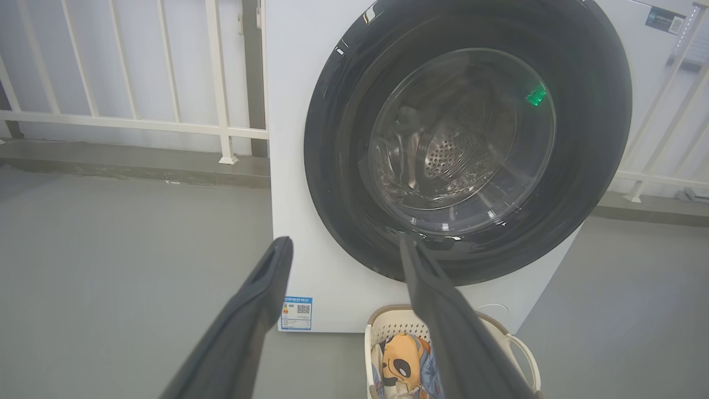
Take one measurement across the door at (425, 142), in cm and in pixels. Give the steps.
Real size ≈ 46.3 cm
Edge pixels: (304, 142), (625, 142)
Size in the image = 625 - 304 = 321 px
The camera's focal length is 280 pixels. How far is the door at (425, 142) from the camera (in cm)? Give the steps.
Depth = focal length · real size / size in the image = 280 · 46.3 / 321 = 40.4 cm
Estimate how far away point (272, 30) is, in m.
0.333
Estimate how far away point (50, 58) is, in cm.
97.5
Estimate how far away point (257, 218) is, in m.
1.034
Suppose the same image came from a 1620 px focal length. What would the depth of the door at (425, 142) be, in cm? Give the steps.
Depth = focal length · real size / size in the image = 1620 · 46.3 / 321 = 233.7 cm
